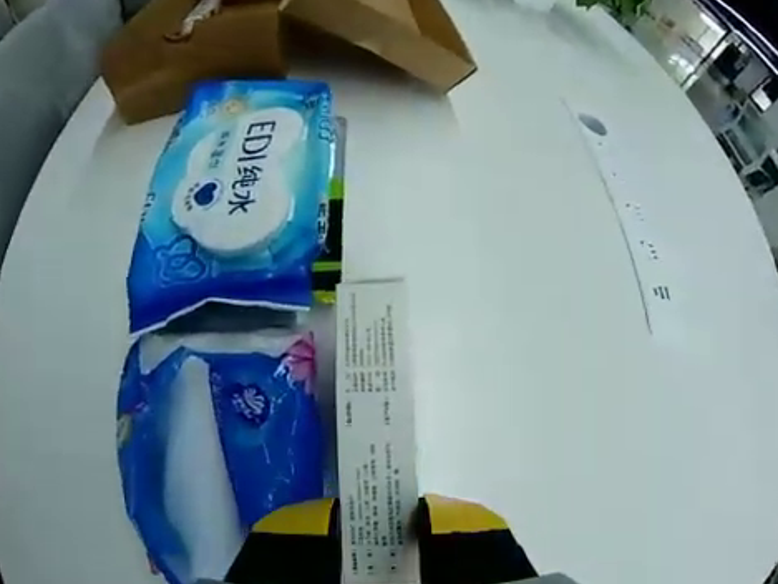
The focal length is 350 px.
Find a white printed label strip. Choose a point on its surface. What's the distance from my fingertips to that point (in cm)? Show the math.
Where the fingertips would meet: pixel (408, 487), depth ~ 12.8 cm
White printed label strip: pixel (375, 405), depth ~ 11.9 cm
Forward = object depth - fingertip depth = 11.9 - 12.8 = -0.9 cm
Right of the fingertips ~ -1.3 cm
Down from the fingertips ~ -3.5 cm
Distance = sqrt(forward**2 + right**2 + down**2) = sqrt((-0.9)**2 + (-1.3)**2 + (-3.5)**2) = 3.8 cm
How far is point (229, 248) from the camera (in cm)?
15.3
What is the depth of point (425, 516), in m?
0.097
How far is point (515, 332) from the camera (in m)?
0.205
